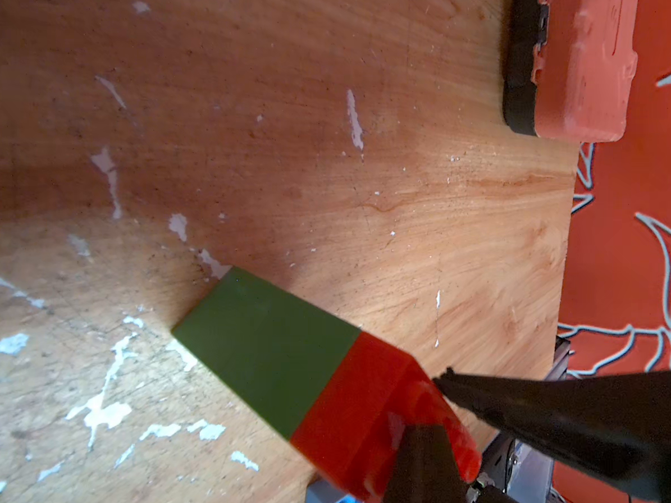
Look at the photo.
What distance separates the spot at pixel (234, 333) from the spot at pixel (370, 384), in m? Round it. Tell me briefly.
From the spot at pixel (234, 333) to the spot at pixel (370, 384) it is 0.06 metres.
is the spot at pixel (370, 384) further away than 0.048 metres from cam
Yes.
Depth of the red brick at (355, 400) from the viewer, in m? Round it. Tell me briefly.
The red brick at (355, 400) has a depth from the camera of 0.10 metres.
